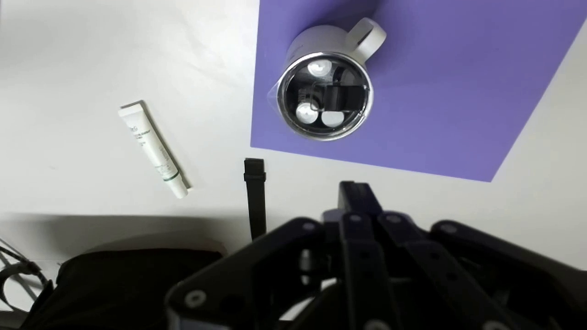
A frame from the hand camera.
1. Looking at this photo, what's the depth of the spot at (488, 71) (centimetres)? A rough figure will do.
37 centimetres
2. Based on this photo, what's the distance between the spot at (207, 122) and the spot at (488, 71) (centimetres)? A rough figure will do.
33 centimetres
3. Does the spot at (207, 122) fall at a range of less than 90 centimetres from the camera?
Yes
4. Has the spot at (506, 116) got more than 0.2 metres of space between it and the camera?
Yes
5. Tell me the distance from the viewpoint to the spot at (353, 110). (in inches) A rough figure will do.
12 inches
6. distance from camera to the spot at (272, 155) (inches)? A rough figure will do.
18 inches
